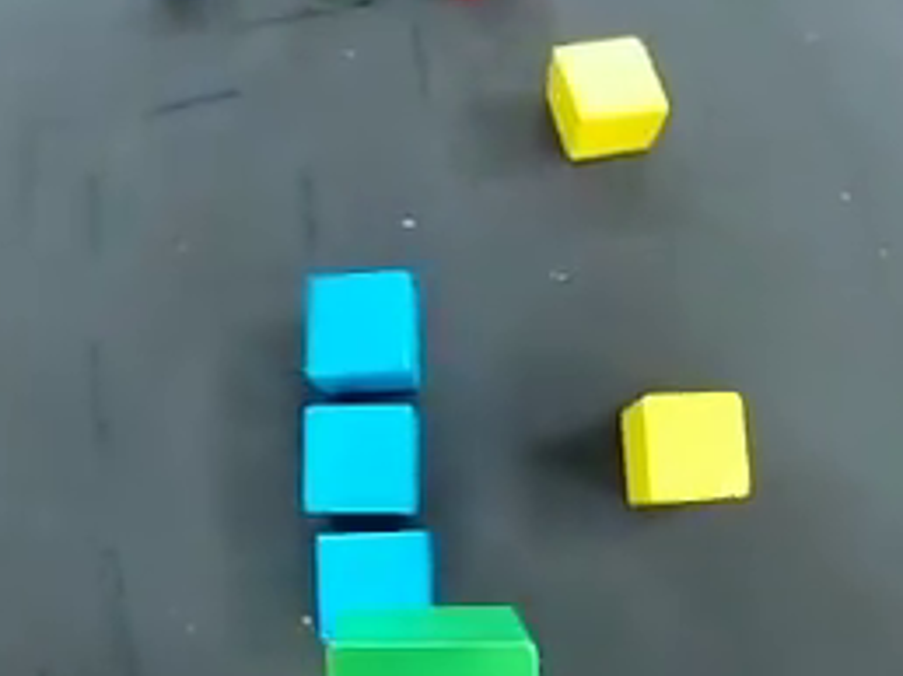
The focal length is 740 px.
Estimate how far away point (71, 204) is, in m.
0.251
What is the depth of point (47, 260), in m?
0.249
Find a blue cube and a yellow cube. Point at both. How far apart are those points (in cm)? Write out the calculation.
Blue cube: at (365, 316), depth ≈ 20.7 cm
Yellow cube: at (684, 436), depth ≈ 19.8 cm
Offset in the image plane ≈ 9.5 cm
Depth offset = 20.7 - 19.8 = 0.9 cm
Total distance = √(offset in the image plane² + depth offset²) = √(9.5² + 0.9²) = 9.5 cm
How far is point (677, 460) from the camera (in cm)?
19.7
